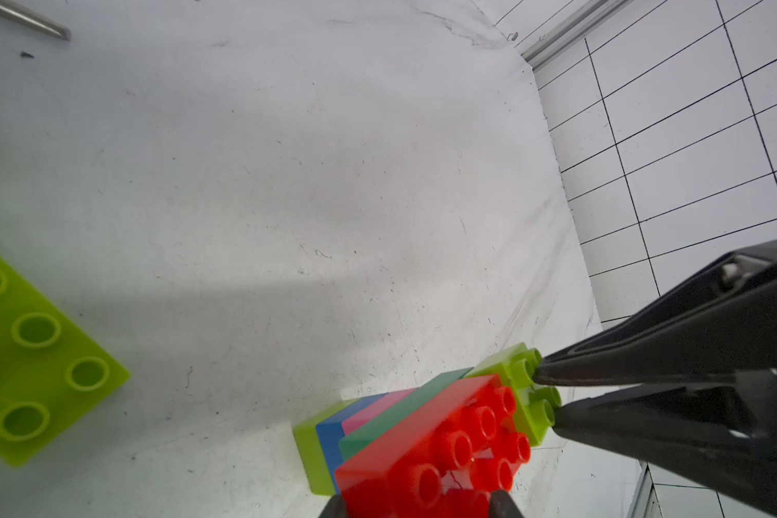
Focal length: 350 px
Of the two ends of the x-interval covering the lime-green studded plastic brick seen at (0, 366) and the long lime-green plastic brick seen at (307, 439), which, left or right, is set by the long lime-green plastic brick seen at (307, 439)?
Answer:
Right.
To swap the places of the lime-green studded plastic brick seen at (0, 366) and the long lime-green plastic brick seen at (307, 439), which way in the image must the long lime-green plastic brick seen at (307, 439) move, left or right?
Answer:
Left.
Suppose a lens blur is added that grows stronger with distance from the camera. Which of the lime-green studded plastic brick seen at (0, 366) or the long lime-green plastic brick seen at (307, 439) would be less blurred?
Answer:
The lime-green studded plastic brick.
